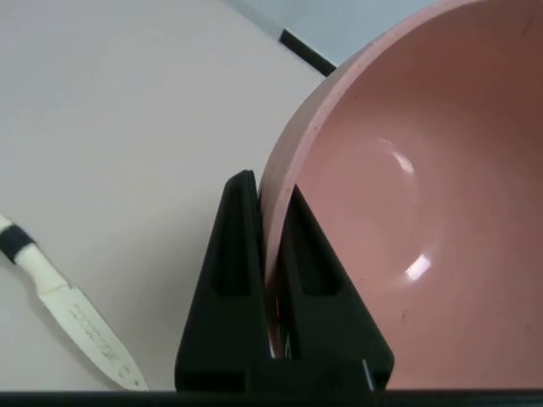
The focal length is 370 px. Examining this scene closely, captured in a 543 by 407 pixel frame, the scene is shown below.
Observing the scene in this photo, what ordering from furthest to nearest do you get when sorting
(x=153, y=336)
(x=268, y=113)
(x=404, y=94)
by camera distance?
1. (x=268, y=113)
2. (x=153, y=336)
3. (x=404, y=94)

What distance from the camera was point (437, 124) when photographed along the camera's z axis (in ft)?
0.527

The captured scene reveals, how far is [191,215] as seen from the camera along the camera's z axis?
39.5 centimetres

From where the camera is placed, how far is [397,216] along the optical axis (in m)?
0.172

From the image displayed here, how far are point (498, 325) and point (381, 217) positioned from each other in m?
0.066

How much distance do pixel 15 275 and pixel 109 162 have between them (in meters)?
0.157

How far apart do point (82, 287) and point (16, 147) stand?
180 mm

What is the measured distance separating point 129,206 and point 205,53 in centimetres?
35.6

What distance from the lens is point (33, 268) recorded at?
287 millimetres

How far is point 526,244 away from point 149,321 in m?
0.269

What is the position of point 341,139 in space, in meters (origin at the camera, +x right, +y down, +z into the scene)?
(0.027, -0.025, 0.151)

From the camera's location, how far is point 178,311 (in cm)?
32.6

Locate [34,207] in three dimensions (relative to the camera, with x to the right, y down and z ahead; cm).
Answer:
(-22.6, 0.4, 33.3)

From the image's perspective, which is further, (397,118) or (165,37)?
(165,37)

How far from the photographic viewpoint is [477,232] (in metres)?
0.174

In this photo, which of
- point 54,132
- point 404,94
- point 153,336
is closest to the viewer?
point 404,94

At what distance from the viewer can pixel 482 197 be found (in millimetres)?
171

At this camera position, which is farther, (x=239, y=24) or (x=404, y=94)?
(x=239, y=24)

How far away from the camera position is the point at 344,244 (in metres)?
0.164

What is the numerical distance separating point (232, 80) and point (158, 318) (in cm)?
40.9

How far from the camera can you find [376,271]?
17.1 cm

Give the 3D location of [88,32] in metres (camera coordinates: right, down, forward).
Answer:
(-0.278, -0.261, 0.542)

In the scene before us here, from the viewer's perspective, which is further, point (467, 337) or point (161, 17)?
point (161, 17)
